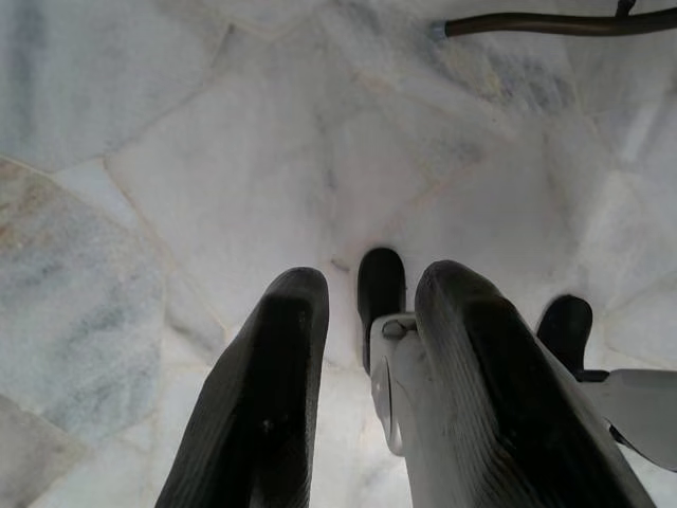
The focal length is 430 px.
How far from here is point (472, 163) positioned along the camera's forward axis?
66.6 cm

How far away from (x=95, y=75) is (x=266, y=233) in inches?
13.70

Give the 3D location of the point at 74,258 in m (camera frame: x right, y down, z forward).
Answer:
(-0.412, 0.009, 0.663)

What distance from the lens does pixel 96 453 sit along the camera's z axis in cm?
68.0

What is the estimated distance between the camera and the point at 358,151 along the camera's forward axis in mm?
660

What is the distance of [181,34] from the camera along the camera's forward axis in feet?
2.12

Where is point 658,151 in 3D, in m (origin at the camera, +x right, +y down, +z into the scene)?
(0.495, -0.158, 0.675)

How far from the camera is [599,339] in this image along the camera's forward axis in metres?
0.68

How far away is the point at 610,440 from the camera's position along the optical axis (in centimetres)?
7.1

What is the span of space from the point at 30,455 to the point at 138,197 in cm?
44.4

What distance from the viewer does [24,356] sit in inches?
26.45

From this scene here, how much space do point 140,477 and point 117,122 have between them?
555mm

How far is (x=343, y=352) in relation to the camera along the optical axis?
0.68 meters

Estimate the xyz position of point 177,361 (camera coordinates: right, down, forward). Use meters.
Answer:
(-0.257, 0.169, 0.672)

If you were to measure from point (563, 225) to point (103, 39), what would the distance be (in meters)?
0.76

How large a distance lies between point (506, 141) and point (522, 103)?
0.207 feet

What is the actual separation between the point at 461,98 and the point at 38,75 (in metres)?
0.64

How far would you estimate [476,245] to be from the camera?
67.2 centimetres
